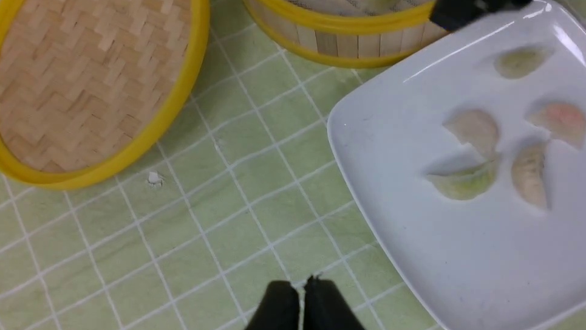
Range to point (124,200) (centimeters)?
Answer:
About 49.1cm from the camera.
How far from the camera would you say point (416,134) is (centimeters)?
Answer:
It's roughly 46.9cm from the lens.
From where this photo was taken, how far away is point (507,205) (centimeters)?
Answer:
Point (507,205) sits about 44.2cm away.
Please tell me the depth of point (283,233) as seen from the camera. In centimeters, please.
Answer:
Close to 46.2cm.
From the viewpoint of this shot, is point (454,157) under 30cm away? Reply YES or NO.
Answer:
NO
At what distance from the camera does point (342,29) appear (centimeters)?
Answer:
Point (342,29) sits about 44.3cm away.
